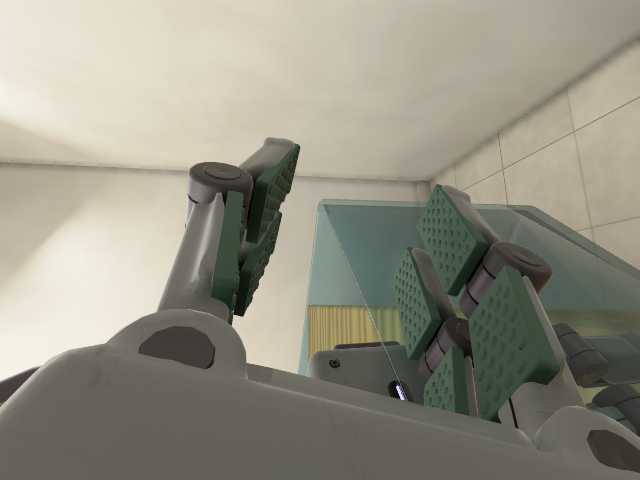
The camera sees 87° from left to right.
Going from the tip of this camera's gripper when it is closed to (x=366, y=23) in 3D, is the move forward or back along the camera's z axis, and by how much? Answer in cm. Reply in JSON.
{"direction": "forward", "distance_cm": 66.0}

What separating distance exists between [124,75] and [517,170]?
133.0 centimetres

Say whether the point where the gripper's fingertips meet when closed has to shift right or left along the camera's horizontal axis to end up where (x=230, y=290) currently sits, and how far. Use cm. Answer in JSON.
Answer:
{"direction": "left", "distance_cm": 2.5}

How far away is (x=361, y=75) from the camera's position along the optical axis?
3.183 ft

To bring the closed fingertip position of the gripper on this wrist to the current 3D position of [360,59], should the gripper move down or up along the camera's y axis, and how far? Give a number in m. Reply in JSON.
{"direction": "up", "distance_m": 0.485}

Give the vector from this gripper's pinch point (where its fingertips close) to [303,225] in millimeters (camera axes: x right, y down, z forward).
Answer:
(-94, -72, 1554)

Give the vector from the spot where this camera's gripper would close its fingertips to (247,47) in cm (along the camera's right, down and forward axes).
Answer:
(-19.4, -48.6, 72.2)

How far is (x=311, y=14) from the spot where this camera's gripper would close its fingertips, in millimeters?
810

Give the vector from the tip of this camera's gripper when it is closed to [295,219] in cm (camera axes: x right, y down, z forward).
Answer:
(-13.3, -10.2, 155.1)

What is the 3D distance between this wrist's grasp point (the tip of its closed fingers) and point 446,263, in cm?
3.7

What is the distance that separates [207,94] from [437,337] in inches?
43.80

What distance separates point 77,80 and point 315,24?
0.700m

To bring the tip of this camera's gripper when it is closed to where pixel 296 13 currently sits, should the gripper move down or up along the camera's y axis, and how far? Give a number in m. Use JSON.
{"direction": "up", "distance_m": 0.508}

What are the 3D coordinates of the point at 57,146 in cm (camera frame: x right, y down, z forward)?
(-104.3, -37.2, 133.6)

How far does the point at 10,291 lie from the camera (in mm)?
1379

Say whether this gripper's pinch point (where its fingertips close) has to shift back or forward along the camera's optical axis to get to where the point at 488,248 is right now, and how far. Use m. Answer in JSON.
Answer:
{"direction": "back", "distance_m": 0.030}

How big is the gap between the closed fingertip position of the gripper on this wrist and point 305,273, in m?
1.523

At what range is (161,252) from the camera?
1.524 m

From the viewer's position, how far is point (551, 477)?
3.5cm

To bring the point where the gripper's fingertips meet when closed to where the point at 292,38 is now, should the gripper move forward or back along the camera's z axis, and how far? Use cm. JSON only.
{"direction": "forward", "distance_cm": 69.8}
